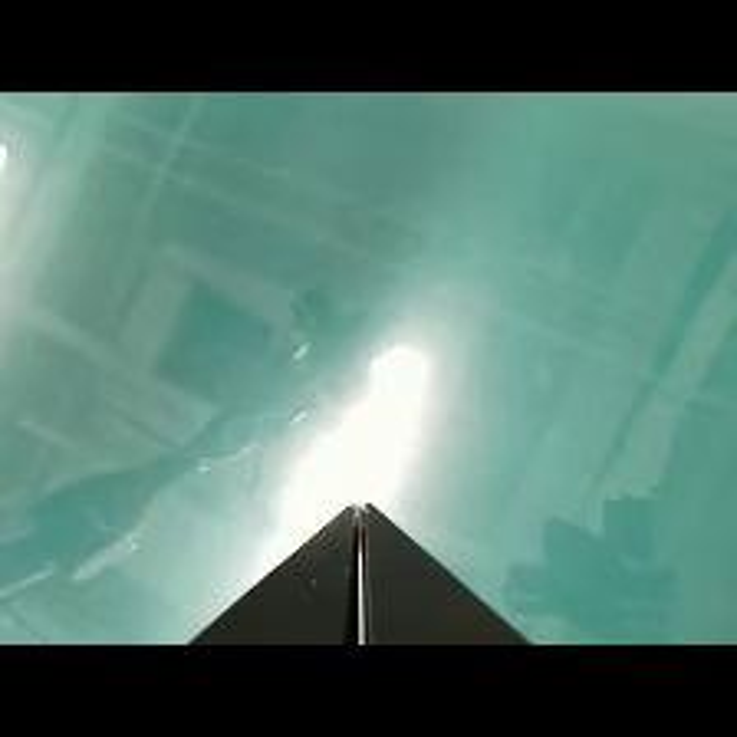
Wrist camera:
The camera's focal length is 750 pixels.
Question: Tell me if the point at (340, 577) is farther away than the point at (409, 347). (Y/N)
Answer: N.

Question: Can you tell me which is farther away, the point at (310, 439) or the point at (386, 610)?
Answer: point at (310, 439)

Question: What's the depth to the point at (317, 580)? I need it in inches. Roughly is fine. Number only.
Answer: 5

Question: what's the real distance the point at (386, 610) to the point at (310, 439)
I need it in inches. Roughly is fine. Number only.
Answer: 10

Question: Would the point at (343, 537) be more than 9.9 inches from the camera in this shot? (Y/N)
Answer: N.

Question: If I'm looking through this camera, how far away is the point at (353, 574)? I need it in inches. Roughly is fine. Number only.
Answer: 5

